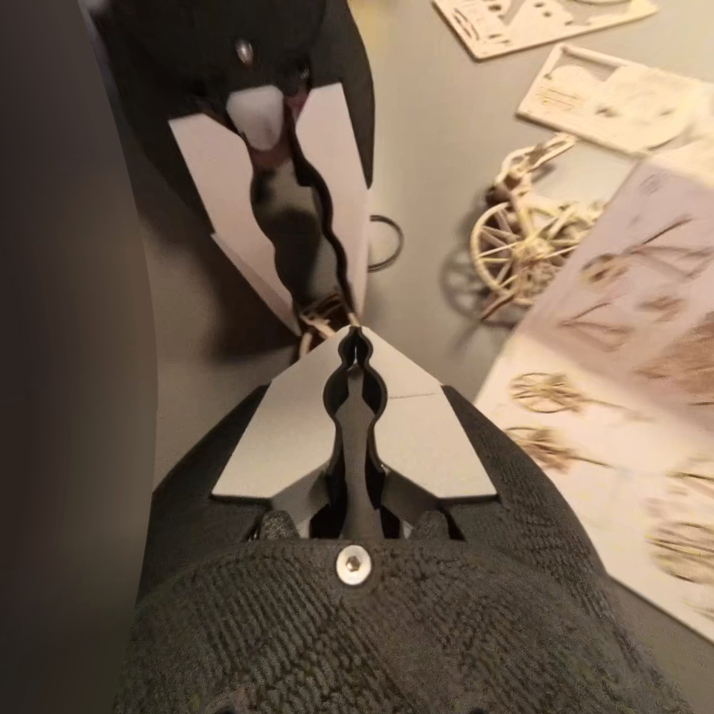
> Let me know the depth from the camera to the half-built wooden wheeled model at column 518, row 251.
~0.167 m
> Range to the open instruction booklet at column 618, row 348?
~0.155 m
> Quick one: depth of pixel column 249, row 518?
~0.060 m
